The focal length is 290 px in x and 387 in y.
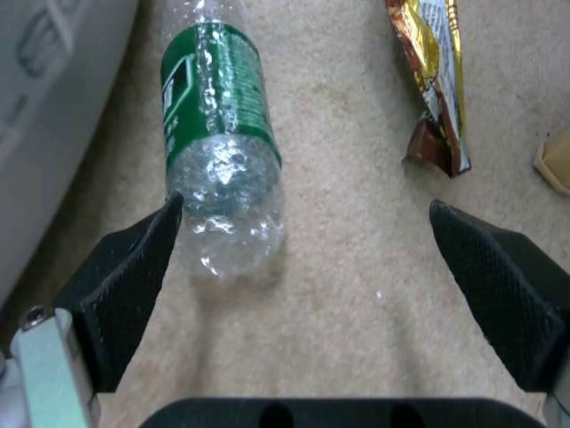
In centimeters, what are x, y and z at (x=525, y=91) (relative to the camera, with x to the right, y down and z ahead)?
(19.6, -7.5, 23.5)

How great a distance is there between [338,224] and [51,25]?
175 millimetres

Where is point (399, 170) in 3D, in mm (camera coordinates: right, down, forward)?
(84, -24, 215)

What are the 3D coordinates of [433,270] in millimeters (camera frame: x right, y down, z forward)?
(100, 30, 197)

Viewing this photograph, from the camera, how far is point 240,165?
15.2 cm

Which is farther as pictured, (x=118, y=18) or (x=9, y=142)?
(x=118, y=18)

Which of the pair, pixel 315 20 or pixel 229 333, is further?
pixel 315 20

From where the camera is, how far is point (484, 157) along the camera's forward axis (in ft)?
0.719

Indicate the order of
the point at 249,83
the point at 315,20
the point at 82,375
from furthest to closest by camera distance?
the point at 315,20, the point at 249,83, the point at 82,375

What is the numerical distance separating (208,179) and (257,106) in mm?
44

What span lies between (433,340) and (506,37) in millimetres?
211

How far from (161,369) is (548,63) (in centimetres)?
35.0

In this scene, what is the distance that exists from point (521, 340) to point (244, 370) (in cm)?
14.5

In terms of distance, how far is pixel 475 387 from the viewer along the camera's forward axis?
180 mm

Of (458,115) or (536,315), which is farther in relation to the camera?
(458,115)

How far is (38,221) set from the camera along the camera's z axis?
0.488ft

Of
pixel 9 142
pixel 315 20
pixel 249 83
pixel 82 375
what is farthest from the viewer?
pixel 315 20

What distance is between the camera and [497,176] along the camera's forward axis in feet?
0.706

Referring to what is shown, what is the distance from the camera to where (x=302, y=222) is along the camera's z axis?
20.5 centimetres

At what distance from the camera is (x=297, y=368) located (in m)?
0.182

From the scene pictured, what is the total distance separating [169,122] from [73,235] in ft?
0.327

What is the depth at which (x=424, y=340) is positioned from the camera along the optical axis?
18.6cm

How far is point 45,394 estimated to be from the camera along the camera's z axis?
0.185ft
